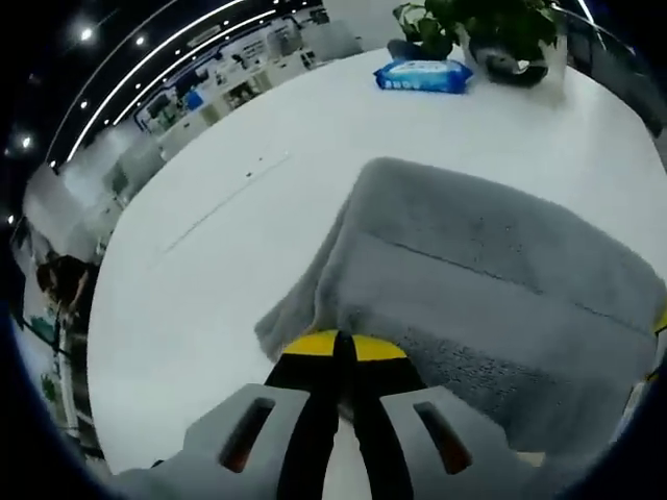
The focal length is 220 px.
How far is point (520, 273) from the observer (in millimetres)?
98

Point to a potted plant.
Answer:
(490, 27)

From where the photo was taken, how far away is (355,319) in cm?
11.2

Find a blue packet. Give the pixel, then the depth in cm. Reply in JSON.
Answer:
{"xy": [422, 76], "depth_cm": 26.7}

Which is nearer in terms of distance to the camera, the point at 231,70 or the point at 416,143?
the point at 416,143

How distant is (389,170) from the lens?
0.151 metres

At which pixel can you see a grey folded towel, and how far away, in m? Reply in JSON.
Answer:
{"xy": [490, 271], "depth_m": 0.107}

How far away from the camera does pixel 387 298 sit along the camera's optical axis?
4.53 inches

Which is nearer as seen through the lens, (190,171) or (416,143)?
(416,143)

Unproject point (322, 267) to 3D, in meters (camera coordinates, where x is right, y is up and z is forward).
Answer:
(-0.013, -0.016, 0.141)

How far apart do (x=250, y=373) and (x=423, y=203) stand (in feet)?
0.552

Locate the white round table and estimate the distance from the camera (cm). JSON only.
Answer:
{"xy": [197, 271], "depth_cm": 20.6}

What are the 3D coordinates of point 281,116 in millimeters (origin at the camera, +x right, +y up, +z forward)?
(-125, 261, 393)

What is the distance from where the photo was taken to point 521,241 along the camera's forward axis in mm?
104

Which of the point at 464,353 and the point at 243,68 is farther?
the point at 243,68

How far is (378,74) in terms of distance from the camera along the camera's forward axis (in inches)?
12.32

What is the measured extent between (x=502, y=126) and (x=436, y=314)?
25.8 cm

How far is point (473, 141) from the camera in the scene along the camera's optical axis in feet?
0.635

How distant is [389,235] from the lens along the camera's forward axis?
137 millimetres

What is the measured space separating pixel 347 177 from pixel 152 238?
383 mm

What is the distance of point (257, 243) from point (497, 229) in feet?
0.641
